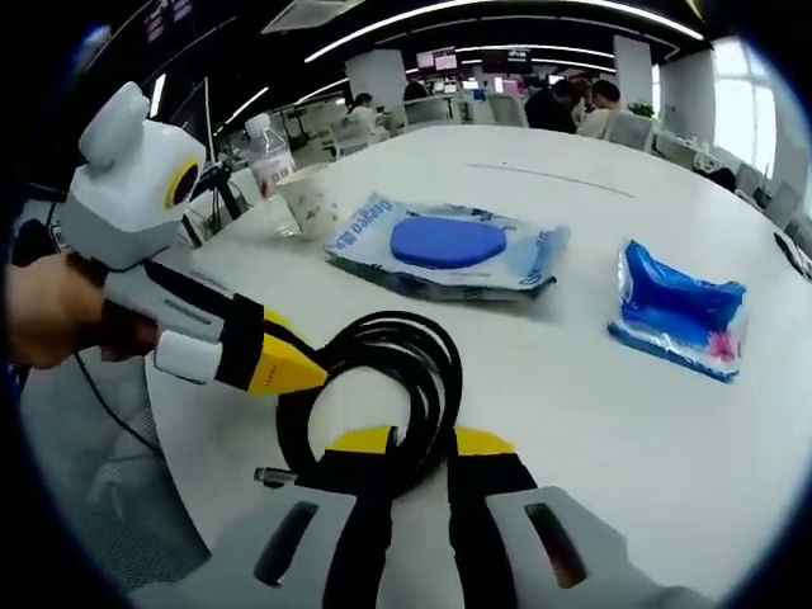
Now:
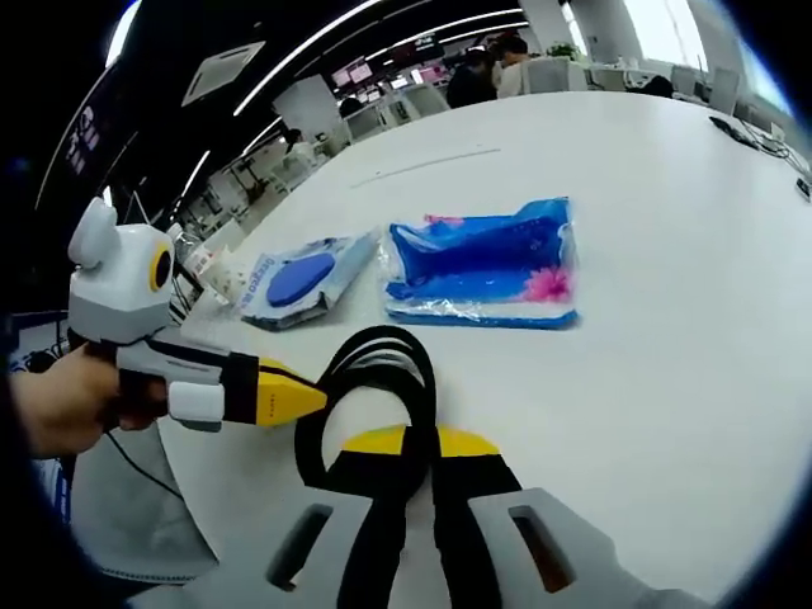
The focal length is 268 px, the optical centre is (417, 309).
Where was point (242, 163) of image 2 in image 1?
[294, 111]
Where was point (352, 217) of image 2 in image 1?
[492, 198]
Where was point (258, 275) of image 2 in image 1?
[368, 216]
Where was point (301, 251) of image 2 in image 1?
[437, 210]
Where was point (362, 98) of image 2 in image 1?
[437, 86]
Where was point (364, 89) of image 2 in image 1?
[442, 79]
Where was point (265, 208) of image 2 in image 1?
[304, 161]
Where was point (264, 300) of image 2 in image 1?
[385, 248]
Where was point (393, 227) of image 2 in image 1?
[632, 244]
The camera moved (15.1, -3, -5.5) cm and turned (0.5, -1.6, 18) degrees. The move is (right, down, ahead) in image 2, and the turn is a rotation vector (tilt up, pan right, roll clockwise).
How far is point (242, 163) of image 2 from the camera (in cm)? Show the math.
Match in image 1: (294, 111)
Lens distortion: too large to triangulate
Depth by eye ~ 406.7 cm
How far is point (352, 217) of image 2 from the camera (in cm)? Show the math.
Match in image 1: (492, 198)
Lens distortion: too large to triangulate
Depth by eye ~ 36.4 cm
